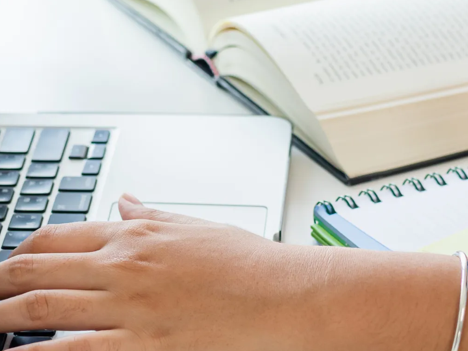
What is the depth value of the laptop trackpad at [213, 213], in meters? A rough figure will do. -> 0.54 meters
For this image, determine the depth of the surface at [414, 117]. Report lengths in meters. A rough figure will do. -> 0.60 meters
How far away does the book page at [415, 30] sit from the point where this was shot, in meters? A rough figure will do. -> 0.65 meters
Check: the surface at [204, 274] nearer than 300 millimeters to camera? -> no
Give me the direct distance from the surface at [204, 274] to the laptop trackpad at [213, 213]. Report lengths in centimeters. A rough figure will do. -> 7 centimeters
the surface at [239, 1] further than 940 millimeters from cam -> no
